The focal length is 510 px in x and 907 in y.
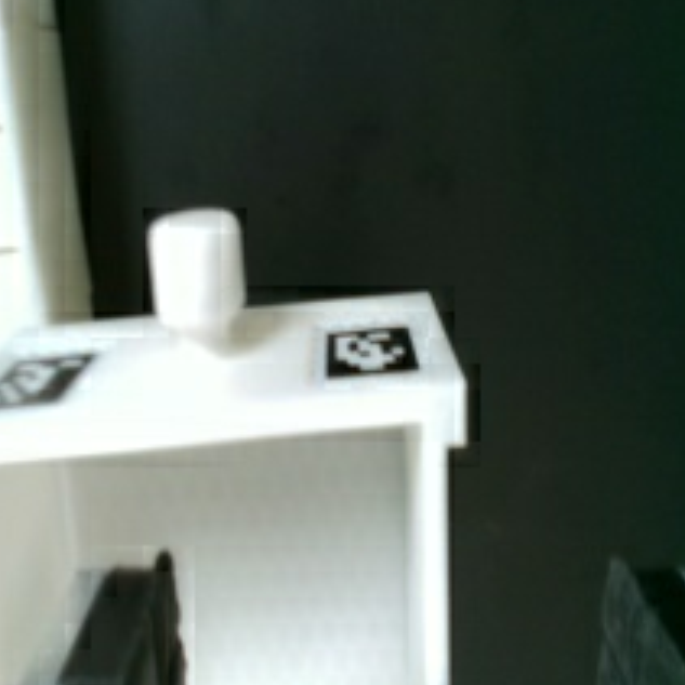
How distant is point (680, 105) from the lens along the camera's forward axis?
0.583 ft

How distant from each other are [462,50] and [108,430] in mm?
130

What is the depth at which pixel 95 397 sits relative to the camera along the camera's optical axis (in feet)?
0.371

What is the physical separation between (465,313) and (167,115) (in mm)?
114

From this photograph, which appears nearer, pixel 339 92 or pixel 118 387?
pixel 118 387

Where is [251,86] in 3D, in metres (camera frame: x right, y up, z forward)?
(-0.031, 0.049, 0.176)

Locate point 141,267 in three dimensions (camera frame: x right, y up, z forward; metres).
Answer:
(-0.072, 0.015, 0.187)

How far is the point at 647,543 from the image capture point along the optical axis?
20.8 cm

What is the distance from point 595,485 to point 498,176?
0.083 metres

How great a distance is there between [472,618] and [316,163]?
0.405 feet

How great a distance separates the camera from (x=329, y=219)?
0.604 feet

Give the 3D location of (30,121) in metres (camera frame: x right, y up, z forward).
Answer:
(-0.094, 0.038, 0.157)

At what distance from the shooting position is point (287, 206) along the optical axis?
183 mm

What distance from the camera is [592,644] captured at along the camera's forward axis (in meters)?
0.217

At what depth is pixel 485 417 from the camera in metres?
0.198

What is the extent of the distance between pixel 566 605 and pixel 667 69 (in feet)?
0.403

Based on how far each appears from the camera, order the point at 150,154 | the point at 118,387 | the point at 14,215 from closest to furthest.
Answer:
the point at 118,387
the point at 14,215
the point at 150,154

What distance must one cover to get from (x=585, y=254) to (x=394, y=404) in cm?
11.7

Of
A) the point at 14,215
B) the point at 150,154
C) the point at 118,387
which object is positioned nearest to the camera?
the point at 118,387

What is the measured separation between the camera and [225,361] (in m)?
0.122

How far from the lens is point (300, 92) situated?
0.177 metres

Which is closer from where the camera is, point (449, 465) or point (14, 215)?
point (14, 215)

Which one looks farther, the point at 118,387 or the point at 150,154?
the point at 150,154
